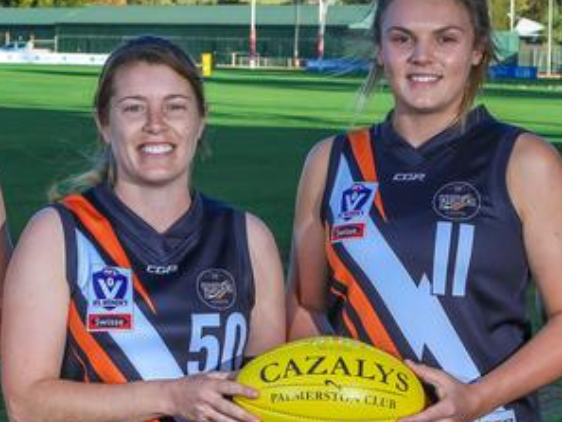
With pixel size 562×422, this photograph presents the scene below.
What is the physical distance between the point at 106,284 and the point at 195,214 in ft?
0.87

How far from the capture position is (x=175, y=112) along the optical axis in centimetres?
305

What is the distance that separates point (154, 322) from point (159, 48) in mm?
595

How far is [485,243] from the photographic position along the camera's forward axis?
126 inches

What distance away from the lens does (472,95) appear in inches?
134

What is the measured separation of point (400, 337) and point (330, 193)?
0.41 meters

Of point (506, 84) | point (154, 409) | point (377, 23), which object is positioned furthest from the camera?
point (506, 84)

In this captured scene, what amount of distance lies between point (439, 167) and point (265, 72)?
6970 centimetres

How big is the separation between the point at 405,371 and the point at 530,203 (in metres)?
0.50

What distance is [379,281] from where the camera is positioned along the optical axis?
10.7 feet

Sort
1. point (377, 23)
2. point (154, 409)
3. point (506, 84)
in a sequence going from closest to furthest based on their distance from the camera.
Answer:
point (154, 409)
point (377, 23)
point (506, 84)

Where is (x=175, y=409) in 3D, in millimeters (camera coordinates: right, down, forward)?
(-215, 403, 2856)

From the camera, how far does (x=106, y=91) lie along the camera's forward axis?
3.11 meters

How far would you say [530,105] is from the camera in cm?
4116

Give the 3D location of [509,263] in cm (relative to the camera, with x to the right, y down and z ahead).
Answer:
(52, 12, 323)

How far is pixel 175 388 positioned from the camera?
2851 millimetres

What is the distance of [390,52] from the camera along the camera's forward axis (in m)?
3.33

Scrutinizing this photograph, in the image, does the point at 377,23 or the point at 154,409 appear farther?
the point at 377,23

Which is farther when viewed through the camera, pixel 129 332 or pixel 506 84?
pixel 506 84

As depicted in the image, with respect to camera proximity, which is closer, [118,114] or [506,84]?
[118,114]

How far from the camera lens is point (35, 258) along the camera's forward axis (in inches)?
117

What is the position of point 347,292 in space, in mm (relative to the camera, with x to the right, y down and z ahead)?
(155, 191, 3318)

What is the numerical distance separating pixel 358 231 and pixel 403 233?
0.37 feet
